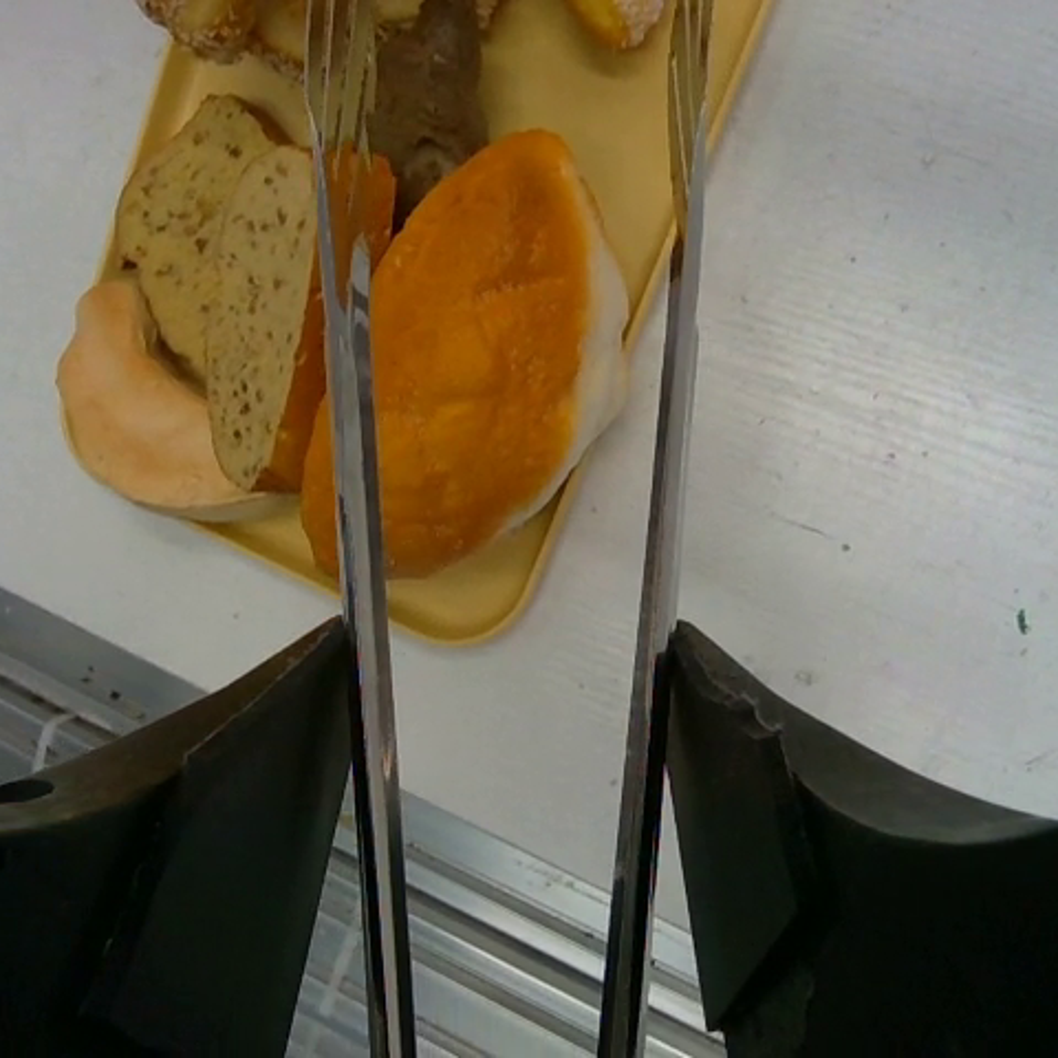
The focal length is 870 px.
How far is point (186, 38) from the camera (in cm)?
27.4
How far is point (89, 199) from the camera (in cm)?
37.0
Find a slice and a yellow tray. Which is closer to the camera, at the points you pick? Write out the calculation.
Slice: pixel (265, 325), depth ~ 26.7 cm
Yellow tray: pixel (549, 78), depth ~ 31.4 cm
Compare the depths: 26.7 < 31.4
Answer: slice
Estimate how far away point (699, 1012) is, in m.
0.322
